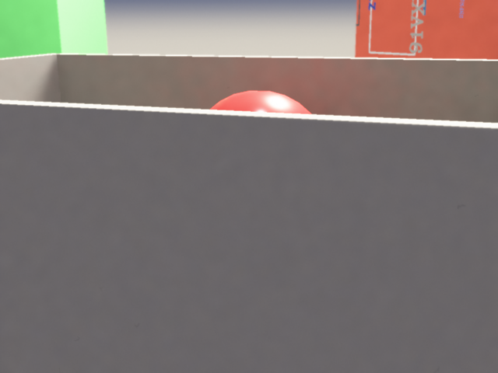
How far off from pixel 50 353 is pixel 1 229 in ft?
0.13

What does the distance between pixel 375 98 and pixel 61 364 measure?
21.1cm

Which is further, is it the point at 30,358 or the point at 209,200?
the point at 30,358

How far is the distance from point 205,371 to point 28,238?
2.49 inches

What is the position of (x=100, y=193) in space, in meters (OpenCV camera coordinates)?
(-0.040, 0.002, 0.164)

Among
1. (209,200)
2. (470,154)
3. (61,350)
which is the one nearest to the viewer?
(470,154)

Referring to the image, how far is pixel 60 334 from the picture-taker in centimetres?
18.3

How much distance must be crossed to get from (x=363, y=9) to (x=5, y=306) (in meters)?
0.42

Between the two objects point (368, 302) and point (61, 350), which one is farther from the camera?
point (61, 350)

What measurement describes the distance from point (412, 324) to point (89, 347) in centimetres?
9.4

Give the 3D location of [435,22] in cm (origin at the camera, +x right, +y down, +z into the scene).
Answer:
(14.4, -12.7, 47.5)

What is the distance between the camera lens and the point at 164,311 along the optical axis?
16.7 cm

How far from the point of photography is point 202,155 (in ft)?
0.49

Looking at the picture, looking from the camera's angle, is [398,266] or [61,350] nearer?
[398,266]

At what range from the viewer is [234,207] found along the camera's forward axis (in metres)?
0.15

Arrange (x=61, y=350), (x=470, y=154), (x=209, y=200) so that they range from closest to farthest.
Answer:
(x=470, y=154) → (x=209, y=200) → (x=61, y=350)

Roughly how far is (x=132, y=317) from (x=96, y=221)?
0.03 m

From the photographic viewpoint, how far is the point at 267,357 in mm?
159

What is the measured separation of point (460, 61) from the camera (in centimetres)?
30.6

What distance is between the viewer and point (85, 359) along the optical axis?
0.596ft

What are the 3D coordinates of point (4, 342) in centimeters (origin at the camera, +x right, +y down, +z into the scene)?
(-7.6, 4.9, 19.2)

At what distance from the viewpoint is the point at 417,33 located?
49.0cm

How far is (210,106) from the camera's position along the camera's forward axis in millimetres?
359
